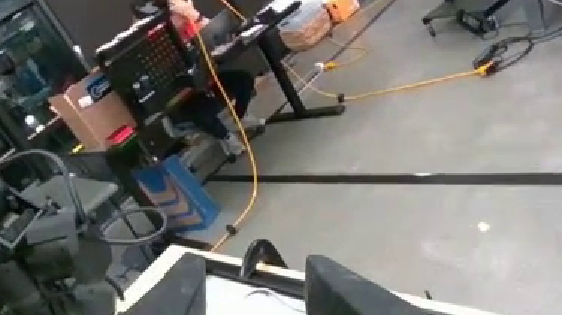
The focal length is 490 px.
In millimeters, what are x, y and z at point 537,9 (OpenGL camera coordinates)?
(1477, 857, -3121)

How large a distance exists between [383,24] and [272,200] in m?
2.463

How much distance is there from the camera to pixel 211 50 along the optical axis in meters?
2.908

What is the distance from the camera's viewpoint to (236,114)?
11.210 ft

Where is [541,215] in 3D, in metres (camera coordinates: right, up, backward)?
(0.919, -0.213, -1.853)

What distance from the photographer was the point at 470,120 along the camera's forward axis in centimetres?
261.1

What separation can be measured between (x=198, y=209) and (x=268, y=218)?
18.06 inches

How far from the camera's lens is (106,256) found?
1.610 feet

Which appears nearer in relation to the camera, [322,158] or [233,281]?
[233,281]

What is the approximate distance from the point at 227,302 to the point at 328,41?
4.512 m

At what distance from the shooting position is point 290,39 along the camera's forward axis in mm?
4858

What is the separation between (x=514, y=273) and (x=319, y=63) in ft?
10.246

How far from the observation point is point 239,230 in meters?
2.751

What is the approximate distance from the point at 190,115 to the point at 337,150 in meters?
1.013

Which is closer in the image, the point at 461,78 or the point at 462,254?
the point at 462,254

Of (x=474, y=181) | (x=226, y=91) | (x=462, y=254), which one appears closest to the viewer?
(x=462, y=254)

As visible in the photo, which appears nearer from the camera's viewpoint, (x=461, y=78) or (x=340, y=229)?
(x=340, y=229)

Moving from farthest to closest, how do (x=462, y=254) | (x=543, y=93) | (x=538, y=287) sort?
(x=543, y=93)
(x=462, y=254)
(x=538, y=287)

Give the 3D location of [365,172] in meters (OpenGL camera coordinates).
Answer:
(0.431, -0.083, -2.636)

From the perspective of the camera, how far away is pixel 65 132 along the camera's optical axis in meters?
2.888

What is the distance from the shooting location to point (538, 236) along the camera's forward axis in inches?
69.85

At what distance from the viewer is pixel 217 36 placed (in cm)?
298.1

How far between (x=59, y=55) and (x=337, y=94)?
6.837 feet
